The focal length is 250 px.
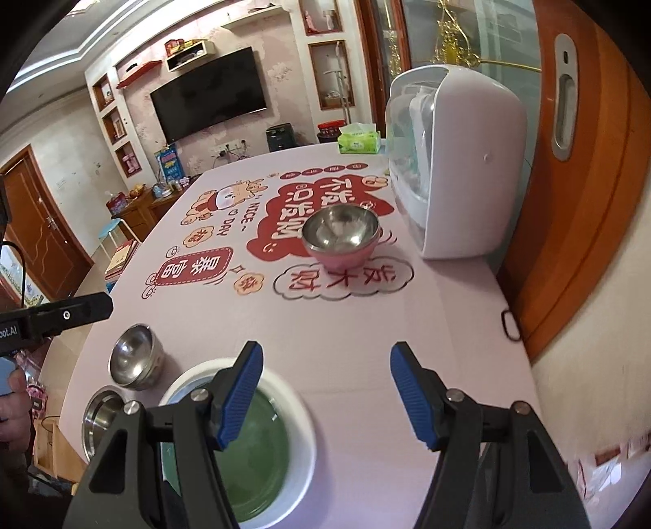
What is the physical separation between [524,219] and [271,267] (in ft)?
1.401

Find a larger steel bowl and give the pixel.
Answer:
(101, 415)

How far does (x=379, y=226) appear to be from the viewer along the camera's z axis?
1.183ft

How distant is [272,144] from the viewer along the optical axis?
5.902ft

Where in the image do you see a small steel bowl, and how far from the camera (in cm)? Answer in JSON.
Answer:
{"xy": [132, 362], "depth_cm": 29.1}

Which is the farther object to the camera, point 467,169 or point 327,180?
point 327,180

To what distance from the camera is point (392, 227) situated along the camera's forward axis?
1.515 ft

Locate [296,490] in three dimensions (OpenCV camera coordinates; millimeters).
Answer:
(-30, 209, 182)

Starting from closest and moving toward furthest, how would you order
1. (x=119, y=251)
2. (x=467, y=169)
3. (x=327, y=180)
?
(x=467, y=169)
(x=327, y=180)
(x=119, y=251)

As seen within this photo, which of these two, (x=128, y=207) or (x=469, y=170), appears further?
(x=128, y=207)

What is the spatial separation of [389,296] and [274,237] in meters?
0.273

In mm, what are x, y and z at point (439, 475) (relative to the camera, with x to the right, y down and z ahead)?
(29, 49, 44)

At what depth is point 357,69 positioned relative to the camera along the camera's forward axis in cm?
141.9

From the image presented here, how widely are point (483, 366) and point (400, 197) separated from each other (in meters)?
0.289

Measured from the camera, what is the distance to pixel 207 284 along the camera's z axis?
438 mm

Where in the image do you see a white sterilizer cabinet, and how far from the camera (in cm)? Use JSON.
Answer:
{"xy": [452, 163], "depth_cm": 24.3}

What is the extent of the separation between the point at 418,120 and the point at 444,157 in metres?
0.069

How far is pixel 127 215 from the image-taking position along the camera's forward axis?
1.899 meters

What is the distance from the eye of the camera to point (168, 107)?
61.69 inches

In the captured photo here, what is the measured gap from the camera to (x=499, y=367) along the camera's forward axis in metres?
0.246
